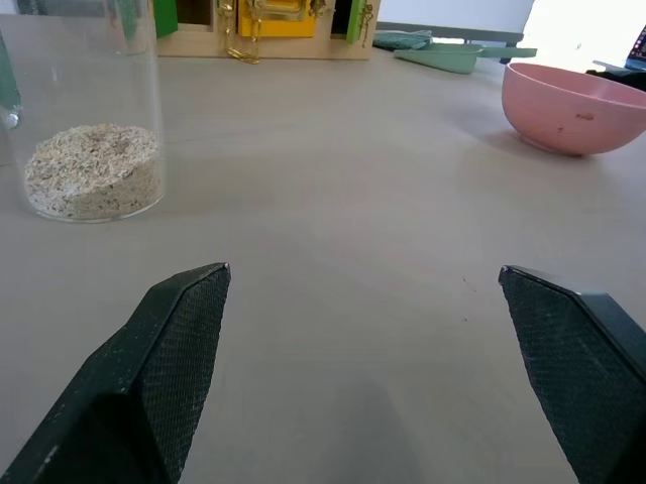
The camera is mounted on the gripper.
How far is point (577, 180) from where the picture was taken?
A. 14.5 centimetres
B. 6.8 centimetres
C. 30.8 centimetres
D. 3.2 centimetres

C

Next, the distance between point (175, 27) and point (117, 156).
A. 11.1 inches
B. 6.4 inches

A

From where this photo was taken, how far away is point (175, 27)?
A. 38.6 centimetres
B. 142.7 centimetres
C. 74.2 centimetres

A

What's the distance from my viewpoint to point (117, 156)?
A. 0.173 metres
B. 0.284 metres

A

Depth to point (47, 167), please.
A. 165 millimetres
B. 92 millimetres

A

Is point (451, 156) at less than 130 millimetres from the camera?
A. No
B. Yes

A

